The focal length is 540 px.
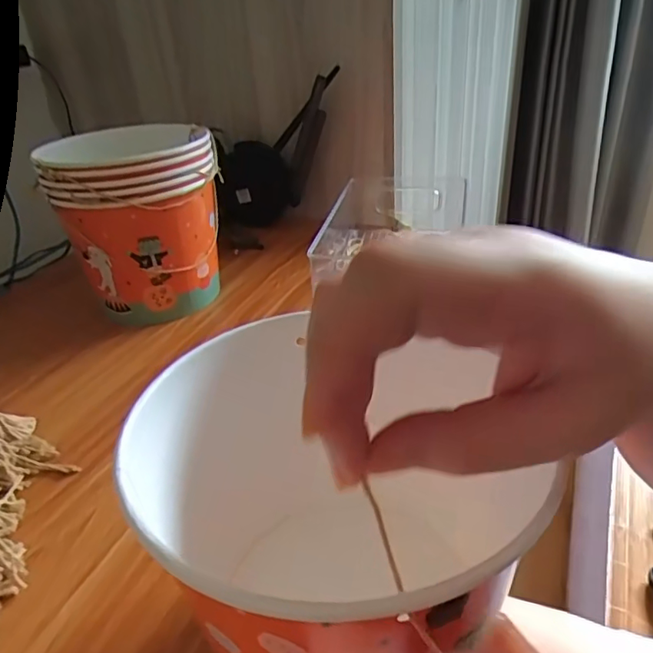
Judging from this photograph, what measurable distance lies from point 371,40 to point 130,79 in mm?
384

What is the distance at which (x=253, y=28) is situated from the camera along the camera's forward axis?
65.0cm

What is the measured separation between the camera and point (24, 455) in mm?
386

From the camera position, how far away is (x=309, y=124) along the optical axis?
65.9 cm

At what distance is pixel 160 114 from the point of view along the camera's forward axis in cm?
79.3

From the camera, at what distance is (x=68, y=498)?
0.358 metres

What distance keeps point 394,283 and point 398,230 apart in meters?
0.592

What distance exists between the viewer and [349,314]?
0.126m

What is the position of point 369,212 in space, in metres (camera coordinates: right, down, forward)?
(0.058, -0.152, 0.714)

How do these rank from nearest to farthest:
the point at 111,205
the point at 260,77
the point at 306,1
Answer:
the point at 111,205
the point at 306,1
the point at 260,77

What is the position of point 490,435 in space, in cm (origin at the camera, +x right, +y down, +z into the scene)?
(4.6, 3.1, 15.1)

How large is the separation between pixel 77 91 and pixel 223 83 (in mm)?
255

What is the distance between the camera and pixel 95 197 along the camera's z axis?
46.5cm

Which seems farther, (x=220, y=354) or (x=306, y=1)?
(x=306, y=1)

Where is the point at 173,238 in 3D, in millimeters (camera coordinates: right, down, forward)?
(-146, -84, 513)

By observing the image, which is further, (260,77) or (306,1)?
(260,77)

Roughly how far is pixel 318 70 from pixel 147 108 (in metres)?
0.299

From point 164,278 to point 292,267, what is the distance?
16.5 centimetres

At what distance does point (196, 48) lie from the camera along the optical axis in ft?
2.322

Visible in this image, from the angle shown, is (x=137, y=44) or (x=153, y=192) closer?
(x=153, y=192)

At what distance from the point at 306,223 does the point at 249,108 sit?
0.567 feet

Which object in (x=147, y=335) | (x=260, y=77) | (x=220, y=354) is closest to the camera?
(x=220, y=354)

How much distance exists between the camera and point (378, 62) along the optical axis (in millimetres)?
612
